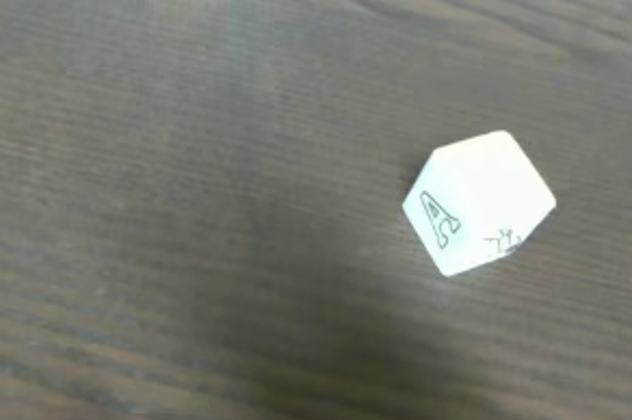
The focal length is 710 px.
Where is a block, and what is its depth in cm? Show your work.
Position in the image: (479, 202)
Endpoints: (418, 235), (533, 165)
Apparent size = sqrt((533 - 418)**2 + (235 - 165)**2) = 135 px
Physical size ~ 4.1 cm
Depth = focal length * physical size / apparent size = 710 * 4.1 / 135 = 21.6 cm
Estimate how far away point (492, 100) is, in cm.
27.1
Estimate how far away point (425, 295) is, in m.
0.221
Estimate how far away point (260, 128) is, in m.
0.244
